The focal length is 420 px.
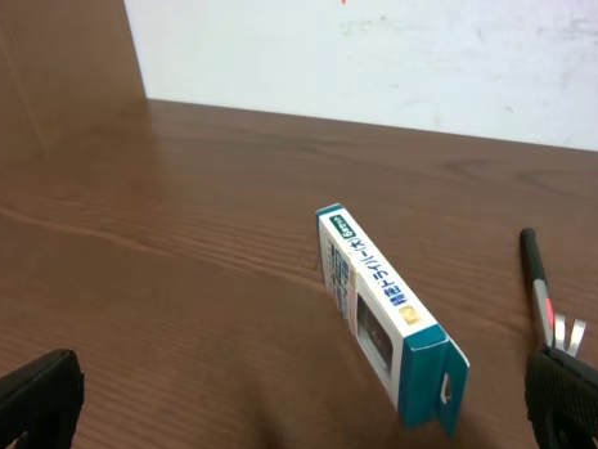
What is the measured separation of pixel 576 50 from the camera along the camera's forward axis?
474 millimetres

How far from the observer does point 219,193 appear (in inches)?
18.64

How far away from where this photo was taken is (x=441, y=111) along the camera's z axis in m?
0.57

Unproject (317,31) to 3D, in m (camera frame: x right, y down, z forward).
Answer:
(0.025, -0.266, 0.573)

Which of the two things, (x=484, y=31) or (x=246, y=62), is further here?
(x=246, y=62)

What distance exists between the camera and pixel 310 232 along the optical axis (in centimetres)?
41.0

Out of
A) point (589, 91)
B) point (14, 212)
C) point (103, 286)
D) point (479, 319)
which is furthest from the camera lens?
point (589, 91)

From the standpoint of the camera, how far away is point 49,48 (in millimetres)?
557

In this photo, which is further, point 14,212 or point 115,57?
point 115,57

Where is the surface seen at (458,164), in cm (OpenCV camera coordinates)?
(19.9, -7.5, 51.1)

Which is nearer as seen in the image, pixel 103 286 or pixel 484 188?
pixel 103 286

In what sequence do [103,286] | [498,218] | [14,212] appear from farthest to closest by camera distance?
1. [14,212]
2. [498,218]
3. [103,286]

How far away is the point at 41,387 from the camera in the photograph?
0.258 ft

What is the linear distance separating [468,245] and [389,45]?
1.011 feet

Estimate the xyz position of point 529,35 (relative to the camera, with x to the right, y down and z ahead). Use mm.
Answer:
(276, -227, 482)

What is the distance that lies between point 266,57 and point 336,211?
0.41 metres

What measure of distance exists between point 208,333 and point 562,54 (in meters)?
0.51

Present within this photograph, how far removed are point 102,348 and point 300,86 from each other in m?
0.46

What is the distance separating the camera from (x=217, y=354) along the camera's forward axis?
0.30 m

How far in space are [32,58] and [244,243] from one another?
390mm

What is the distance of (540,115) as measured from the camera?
528 mm

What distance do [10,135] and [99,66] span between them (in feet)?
0.58

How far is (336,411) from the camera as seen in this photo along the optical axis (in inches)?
10.18
